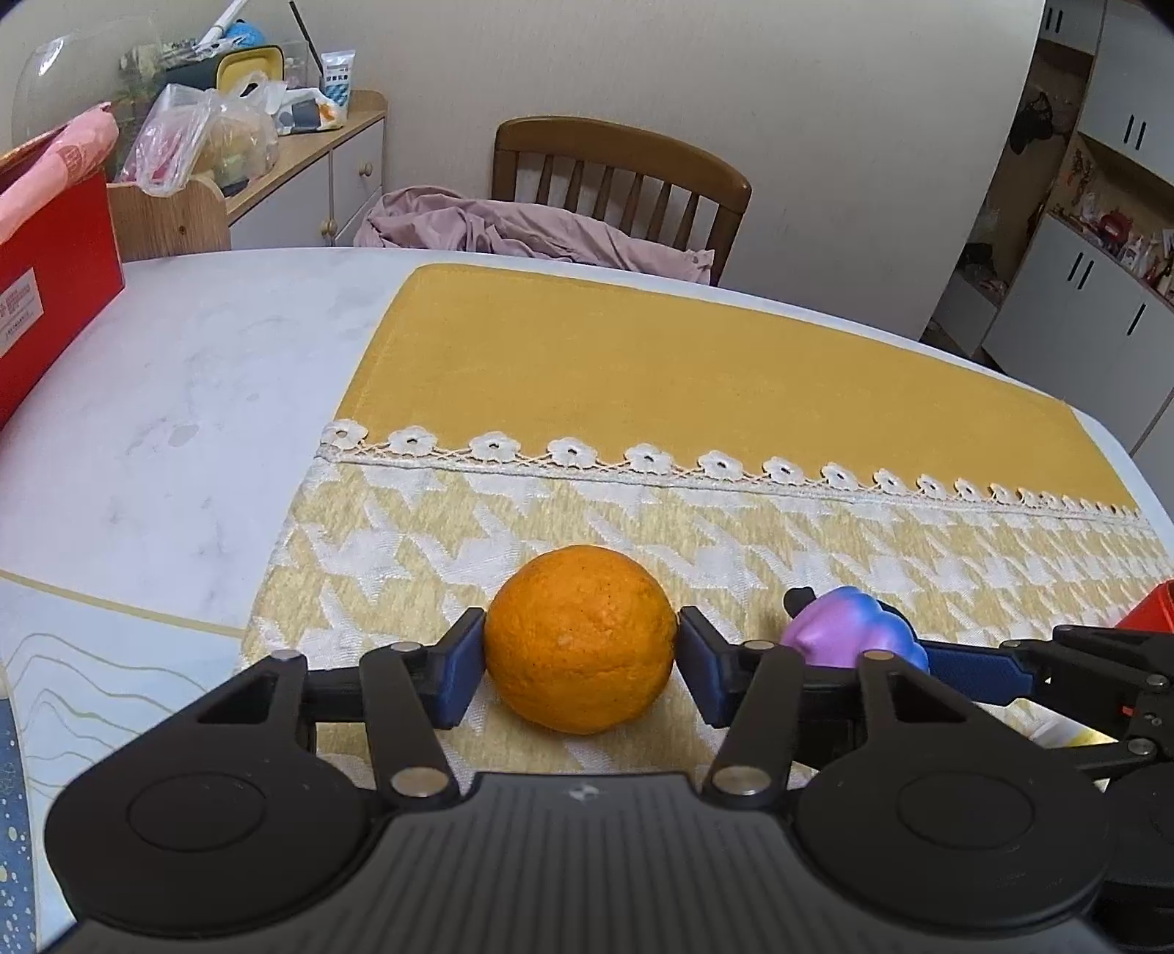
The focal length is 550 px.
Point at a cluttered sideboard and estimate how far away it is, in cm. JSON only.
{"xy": [308, 147], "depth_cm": 52.8}
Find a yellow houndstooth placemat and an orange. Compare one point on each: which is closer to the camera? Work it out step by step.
Yellow houndstooth placemat: at (660, 528), depth: about 22.3 cm
Orange: at (580, 649), depth: about 12.4 cm
Comparison: 12.4 < 22.3
Closer to the camera: orange
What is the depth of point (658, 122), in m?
0.832
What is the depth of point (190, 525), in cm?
18.5
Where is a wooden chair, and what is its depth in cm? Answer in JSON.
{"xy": [626, 148], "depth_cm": 80.2}
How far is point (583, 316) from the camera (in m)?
0.329
